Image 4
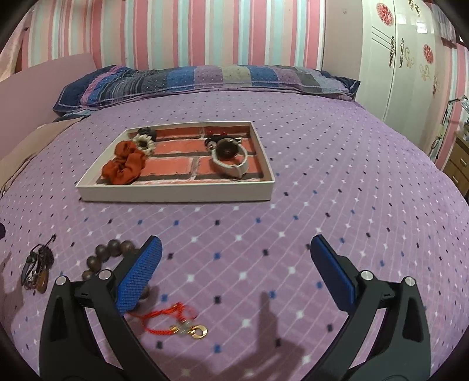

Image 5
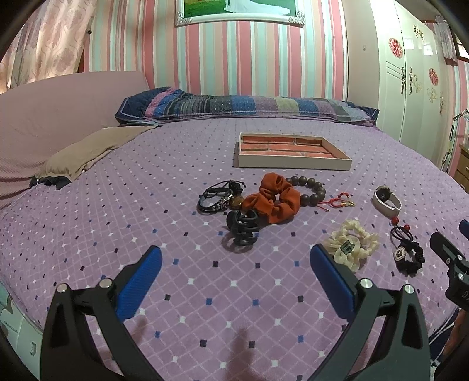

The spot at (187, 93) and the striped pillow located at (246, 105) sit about 74.5cm from each other.
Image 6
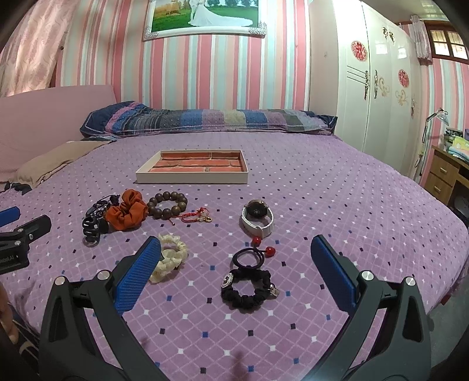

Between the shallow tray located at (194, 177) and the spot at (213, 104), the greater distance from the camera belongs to the spot at (213, 104).
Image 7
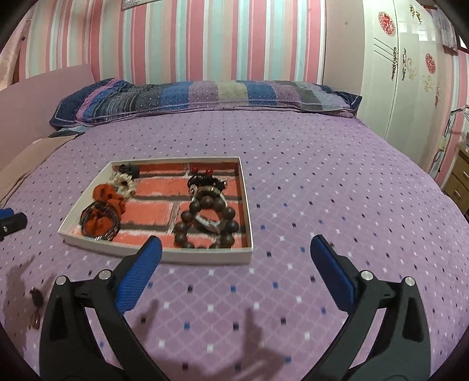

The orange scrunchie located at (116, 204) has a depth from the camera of 26.4cm.
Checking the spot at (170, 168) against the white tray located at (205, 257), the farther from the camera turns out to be the spot at (170, 168).
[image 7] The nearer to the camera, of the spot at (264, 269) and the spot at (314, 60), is the spot at (264, 269).
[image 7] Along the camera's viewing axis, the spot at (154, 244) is 10.1cm out.
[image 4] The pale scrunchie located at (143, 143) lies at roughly 36.1cm from the camera.
